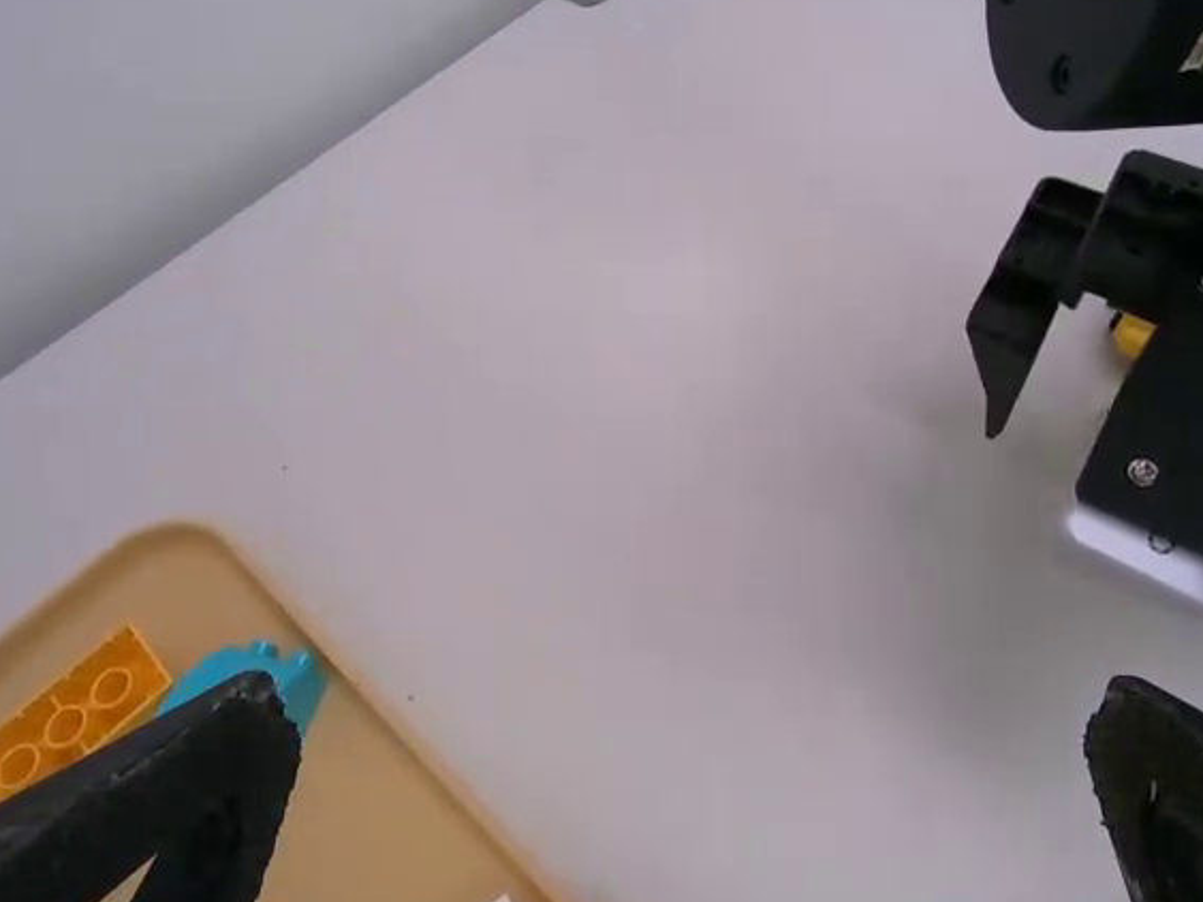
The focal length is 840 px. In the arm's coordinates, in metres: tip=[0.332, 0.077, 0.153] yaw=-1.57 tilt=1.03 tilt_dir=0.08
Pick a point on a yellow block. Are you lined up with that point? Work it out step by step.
Yellow block: at (120, 680)
Going straight down, the gripper lands at: (772, 867)
Error right in the image ≈ -0.213 m
Error up in the image ≈ 0.055 m
Image right, in the arm's axes = (cos(yaw), sin(yaw)) = (cos(-1.57), sin(-1.57)) = (0.001, -1.000)
Image up, in the arm's axes = (-sin(yaw), cos(yaw)) = (1.000, 0.001)
Move = error right * image right + error up * image up = -0.213 * (0.001, -1.000) + 0.055 * (1.000, 0.001) = (0.055, 0.213) m
New position = tip + move = (0.332, 0.077) + (0.055, 0.213) = (0.387, 0.290) m
Length of the move = sqrt(0.055^2 + 0.213^2) = 0.220 m
Lined up (within 0.02 m)? 0.220 >= 0.02, so no
